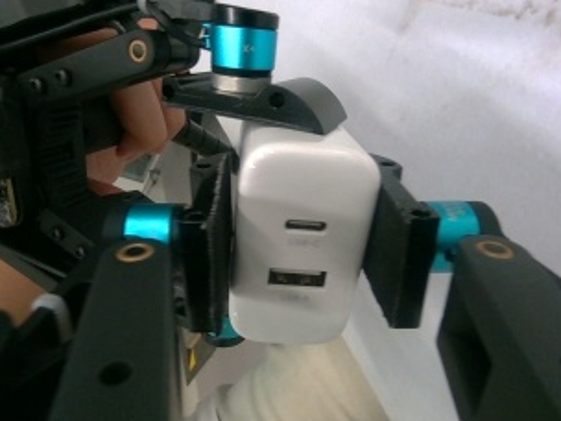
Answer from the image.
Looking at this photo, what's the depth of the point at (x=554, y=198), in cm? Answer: 12.6
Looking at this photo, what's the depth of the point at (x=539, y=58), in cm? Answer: 14.0
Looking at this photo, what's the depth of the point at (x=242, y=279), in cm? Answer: 8.7
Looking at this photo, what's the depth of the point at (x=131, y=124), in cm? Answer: 15.7
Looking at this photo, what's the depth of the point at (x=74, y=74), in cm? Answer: 10.3
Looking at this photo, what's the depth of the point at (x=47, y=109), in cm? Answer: 11.5
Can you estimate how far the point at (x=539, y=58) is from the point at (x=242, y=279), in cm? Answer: 12.9
